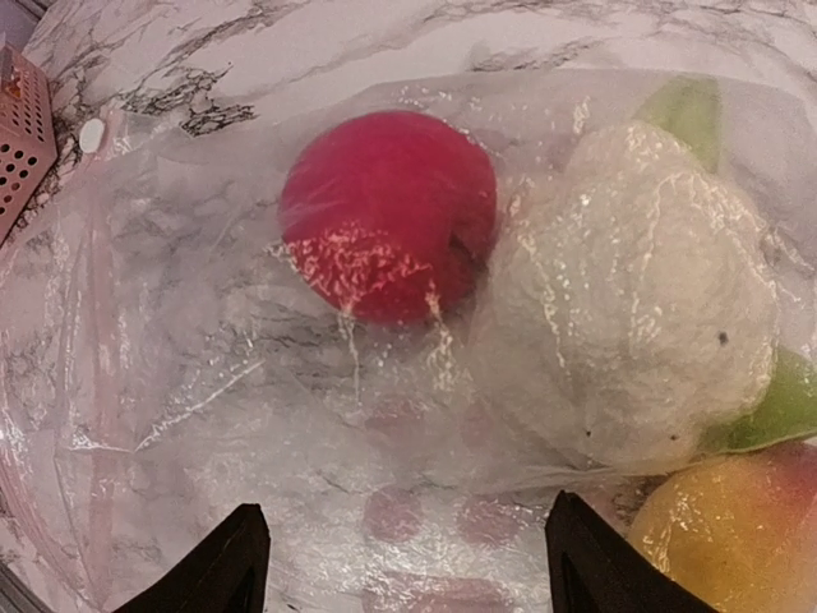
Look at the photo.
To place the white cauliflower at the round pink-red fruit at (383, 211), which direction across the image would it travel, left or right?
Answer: Left.
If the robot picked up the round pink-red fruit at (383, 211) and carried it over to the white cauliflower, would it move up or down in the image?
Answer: Down.
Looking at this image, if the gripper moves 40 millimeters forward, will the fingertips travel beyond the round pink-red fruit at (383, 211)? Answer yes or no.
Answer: No.
